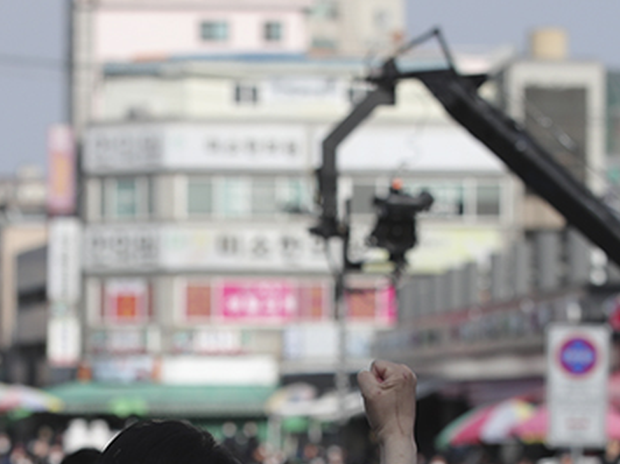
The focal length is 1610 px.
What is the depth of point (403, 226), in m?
6.457
